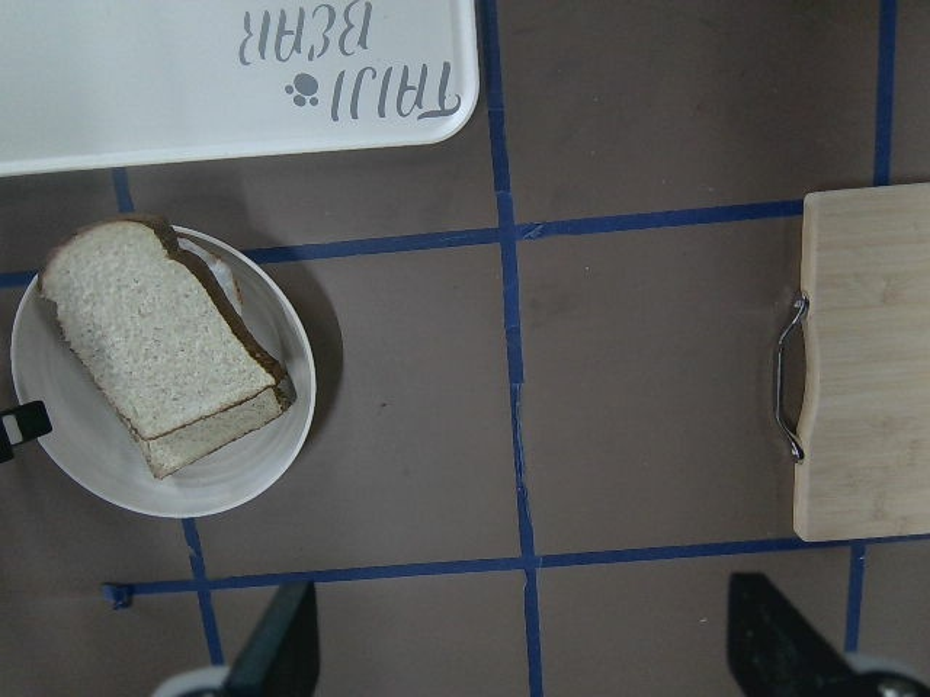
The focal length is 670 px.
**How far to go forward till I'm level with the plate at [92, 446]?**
30.4cm

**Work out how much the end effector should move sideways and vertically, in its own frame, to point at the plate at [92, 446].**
27.4cm to the left, then 3.8cm down

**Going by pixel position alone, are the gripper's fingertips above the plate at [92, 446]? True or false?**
false

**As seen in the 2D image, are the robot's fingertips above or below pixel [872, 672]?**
above

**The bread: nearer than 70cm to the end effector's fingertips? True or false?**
true

